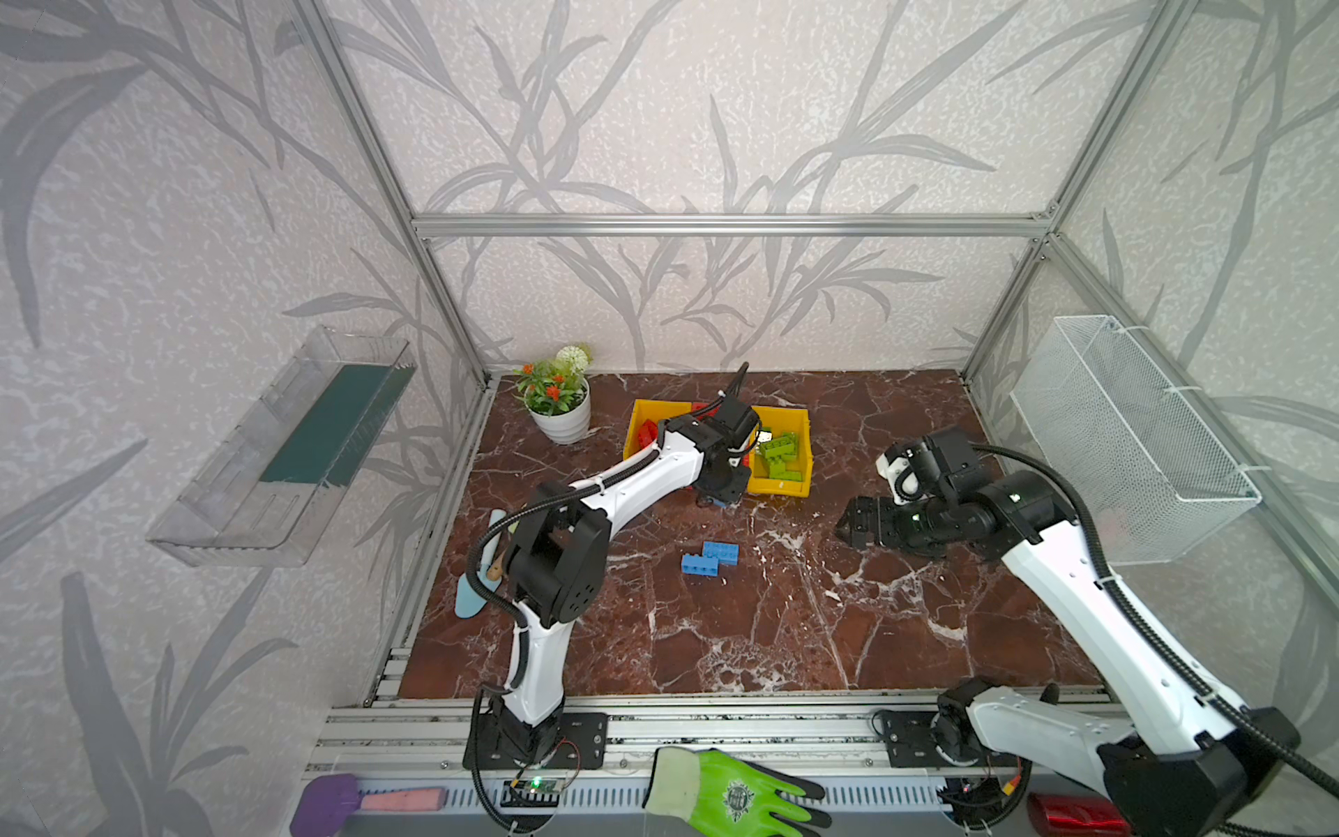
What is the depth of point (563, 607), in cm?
51.0
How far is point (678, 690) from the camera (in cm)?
79.6
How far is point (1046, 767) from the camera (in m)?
0.544
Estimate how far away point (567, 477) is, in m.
1.053
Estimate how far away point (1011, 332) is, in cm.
112.9
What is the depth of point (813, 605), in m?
0.884
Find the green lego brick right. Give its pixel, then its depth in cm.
(777, 471), 102.4 cm
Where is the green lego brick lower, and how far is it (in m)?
(780, 450), 1.041 m
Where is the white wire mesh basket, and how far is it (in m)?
(1144, 469), 0.645 m
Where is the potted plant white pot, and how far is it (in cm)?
(570, 427), 104.9 cm
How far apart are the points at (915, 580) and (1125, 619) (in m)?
0.500
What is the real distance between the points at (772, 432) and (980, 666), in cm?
54.0
